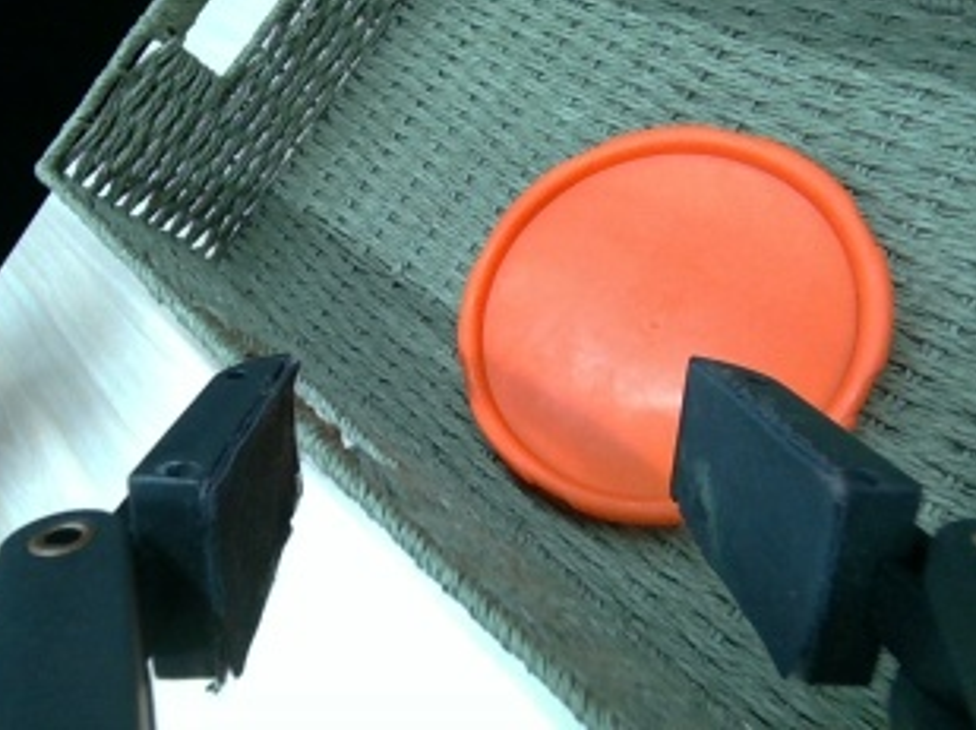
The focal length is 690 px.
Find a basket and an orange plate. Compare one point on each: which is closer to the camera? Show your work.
Basket: pixel (421, 86), depth ≈ 36.7 cm
Orange plate: pixel (683, 248), depth ≈ 25.4 cm
Depths: 25.4 < 36.7
Closer to the camera: orange plate
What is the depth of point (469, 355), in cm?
27.8
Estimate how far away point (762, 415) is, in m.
0.082
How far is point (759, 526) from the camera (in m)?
0.081
